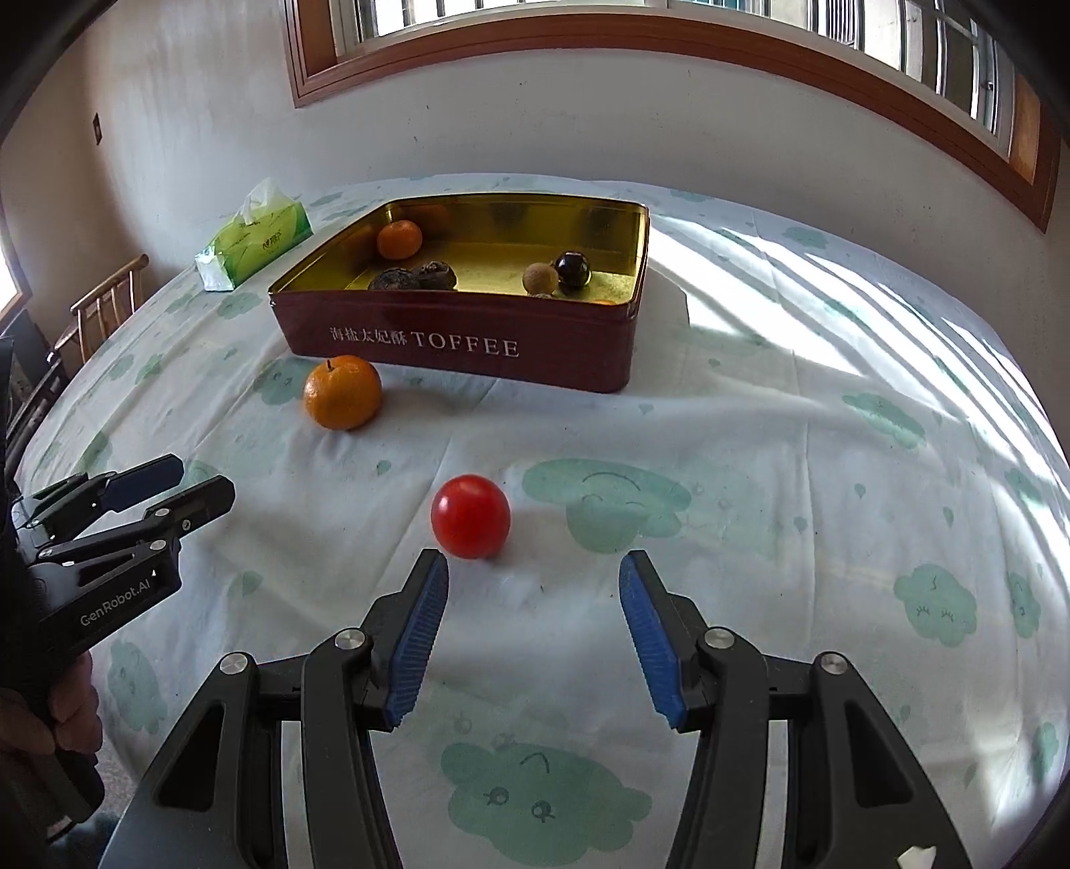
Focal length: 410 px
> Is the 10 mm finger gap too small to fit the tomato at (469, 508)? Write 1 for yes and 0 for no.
1
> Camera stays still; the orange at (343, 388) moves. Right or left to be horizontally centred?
Right.
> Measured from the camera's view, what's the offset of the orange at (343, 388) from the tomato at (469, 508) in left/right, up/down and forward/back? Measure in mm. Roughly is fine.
Left by 70 mm, then up by 51 mm, then forward by 42 mm.
